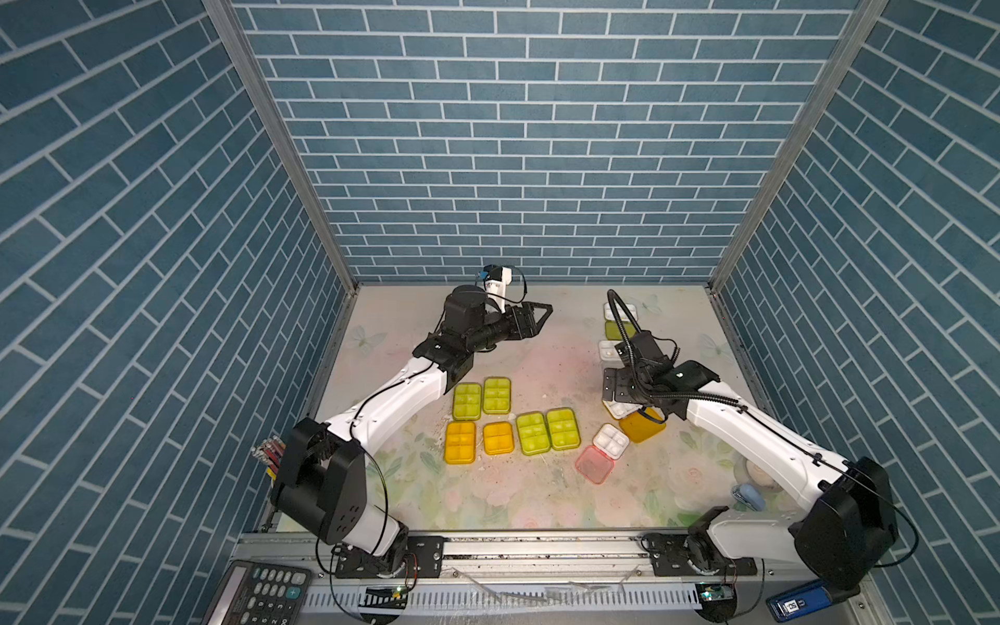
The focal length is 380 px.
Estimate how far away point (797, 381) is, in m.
0.921
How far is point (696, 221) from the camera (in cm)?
109.0
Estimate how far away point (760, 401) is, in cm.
101.8
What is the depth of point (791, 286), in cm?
93.8
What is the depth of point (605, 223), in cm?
108.9
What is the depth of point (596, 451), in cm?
88.7
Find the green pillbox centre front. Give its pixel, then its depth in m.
(535, 436), 0.898 m
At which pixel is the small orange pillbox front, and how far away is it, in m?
(498, 438), 0.900 m
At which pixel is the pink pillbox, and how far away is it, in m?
(611, 442), 0.897 m
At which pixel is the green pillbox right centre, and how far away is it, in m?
(562, 423), 0.920 m
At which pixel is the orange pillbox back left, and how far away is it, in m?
(460, 437), 0.902 m
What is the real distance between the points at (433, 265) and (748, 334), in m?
0.972
